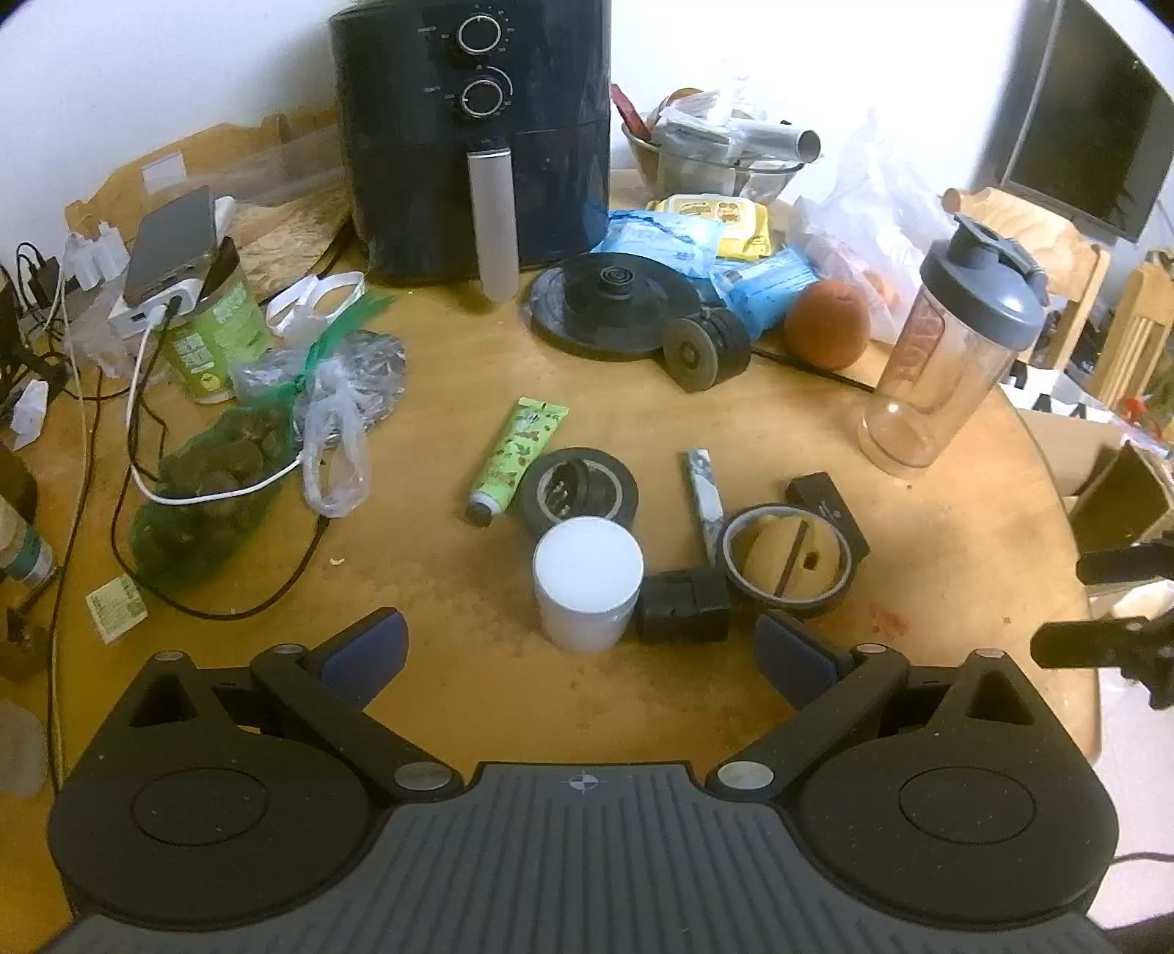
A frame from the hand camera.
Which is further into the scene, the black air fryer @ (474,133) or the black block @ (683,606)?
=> The black air fryer
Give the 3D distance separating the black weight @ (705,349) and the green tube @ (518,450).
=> 14.8 cm
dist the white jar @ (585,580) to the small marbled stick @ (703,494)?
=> 11.2 cm
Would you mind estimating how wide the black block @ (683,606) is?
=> 4.6 cm
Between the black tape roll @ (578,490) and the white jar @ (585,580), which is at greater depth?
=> The black tape roll
